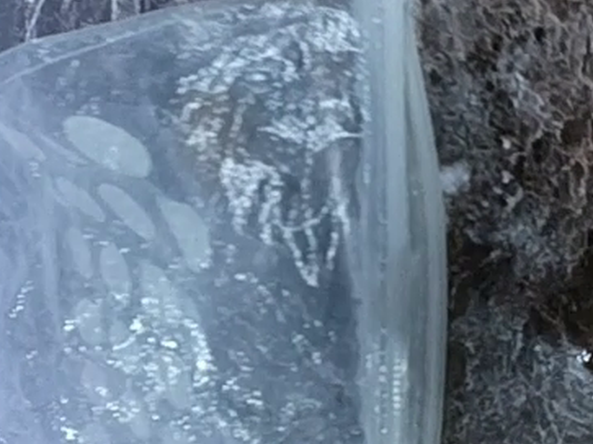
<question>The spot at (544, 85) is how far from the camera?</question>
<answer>0.112 meters.</answer>
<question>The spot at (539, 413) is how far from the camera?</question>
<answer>0.124 meters.</answer>
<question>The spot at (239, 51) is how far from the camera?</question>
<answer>0.164 meters.</answer>
